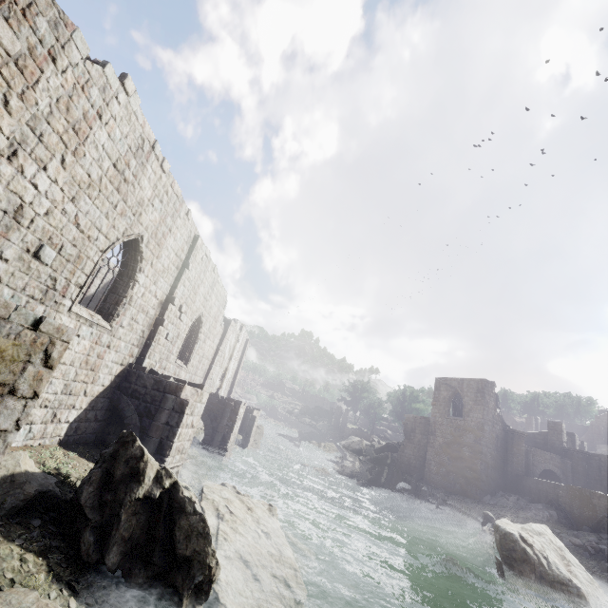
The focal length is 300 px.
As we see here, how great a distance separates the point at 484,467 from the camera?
28688 mm

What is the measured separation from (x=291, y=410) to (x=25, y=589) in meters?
73.7

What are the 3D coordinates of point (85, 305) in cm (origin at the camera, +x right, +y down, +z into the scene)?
(-1587, 10, 2203)

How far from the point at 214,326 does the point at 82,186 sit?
14027mm

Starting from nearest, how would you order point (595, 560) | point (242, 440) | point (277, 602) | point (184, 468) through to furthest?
1. point (277, 602)
2. point (184, 468)
3. point (595, 560)
4. point (242, 440)

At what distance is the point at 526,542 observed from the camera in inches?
547

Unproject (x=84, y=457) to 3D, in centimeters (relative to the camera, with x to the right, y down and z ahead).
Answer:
(-700, 489, 968)

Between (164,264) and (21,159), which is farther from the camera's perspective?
(164,264)

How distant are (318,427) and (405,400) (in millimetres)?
20031

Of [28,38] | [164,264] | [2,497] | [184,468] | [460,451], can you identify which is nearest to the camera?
[28,38]

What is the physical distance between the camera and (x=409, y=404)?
67.4m

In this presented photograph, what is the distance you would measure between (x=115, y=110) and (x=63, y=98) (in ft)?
5.36

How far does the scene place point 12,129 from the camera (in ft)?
18.6

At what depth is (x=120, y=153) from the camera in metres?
8.74

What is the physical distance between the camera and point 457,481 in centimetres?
2956

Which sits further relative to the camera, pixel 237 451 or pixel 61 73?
pixel 237 451

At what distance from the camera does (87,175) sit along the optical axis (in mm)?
7902

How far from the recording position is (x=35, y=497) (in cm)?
641

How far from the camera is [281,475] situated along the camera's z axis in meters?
23.9

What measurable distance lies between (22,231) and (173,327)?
8112mm

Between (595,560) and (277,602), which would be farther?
(595,560)

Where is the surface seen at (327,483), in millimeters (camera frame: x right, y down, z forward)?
(2084, 16034, 27219)

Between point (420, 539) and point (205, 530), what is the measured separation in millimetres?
20002
